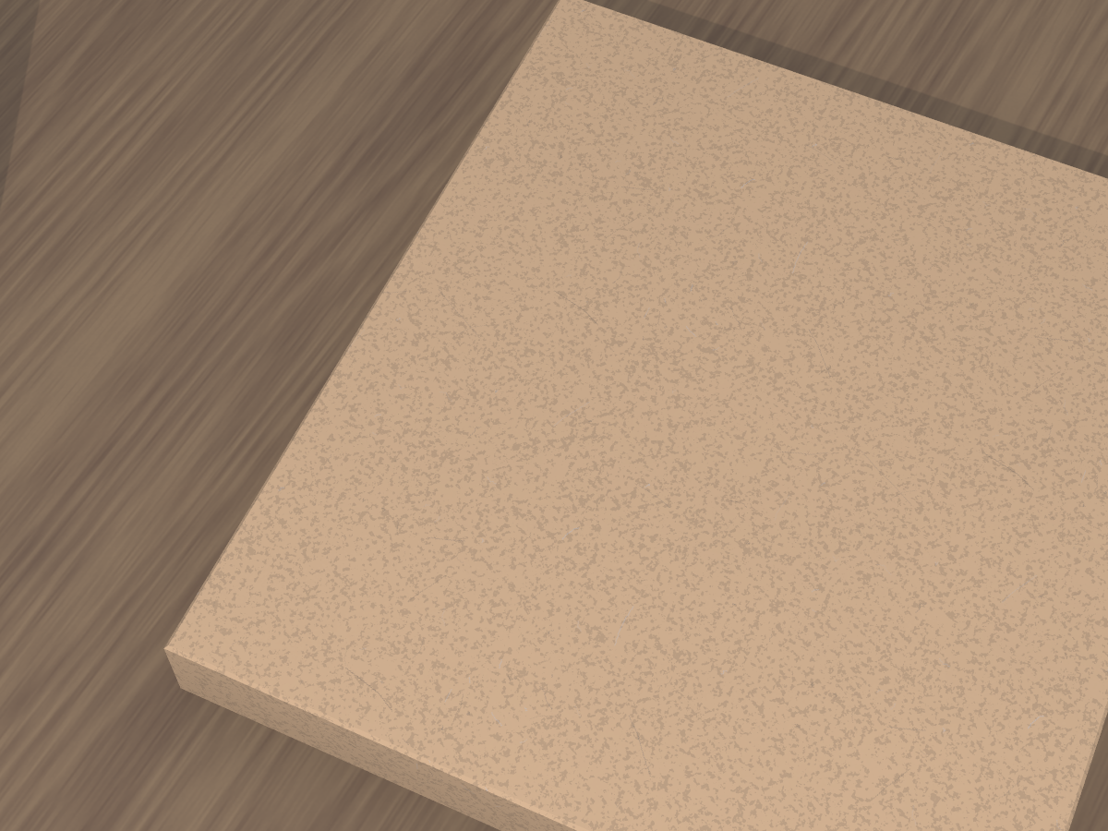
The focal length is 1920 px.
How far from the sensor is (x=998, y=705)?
0.404 meters

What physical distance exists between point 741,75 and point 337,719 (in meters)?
0.199

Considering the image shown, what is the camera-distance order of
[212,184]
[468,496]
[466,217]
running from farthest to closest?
[212,184]
[466,217]
[468,496]

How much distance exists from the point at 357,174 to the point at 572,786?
0.187m

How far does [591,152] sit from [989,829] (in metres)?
0.192

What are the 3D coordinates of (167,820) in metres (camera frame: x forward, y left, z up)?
(0.415, 0.084, -0.088)

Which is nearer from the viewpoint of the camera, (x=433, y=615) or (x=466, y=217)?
(x=433, y=615)

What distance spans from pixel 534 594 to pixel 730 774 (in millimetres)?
58

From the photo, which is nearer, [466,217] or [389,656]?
[389,656]

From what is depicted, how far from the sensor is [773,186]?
18.66 inches

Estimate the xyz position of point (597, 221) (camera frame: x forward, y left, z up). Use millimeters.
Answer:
(468, -11, 47)

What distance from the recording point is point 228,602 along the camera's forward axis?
416 millimetres

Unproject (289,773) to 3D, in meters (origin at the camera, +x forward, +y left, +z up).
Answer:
(0.420, 0.058, -0.078)

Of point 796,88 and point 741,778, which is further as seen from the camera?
point 796,88

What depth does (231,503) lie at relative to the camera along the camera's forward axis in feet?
1.491

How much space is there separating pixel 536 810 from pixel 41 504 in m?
0.146

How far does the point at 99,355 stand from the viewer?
47.6cm

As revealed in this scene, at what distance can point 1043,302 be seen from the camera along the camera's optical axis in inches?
17.96

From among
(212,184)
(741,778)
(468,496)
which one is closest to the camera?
(741,778)

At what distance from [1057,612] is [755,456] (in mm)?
74

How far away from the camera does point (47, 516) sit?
453mm

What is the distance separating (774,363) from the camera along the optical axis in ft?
1.467

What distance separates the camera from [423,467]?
43.3 centimetres
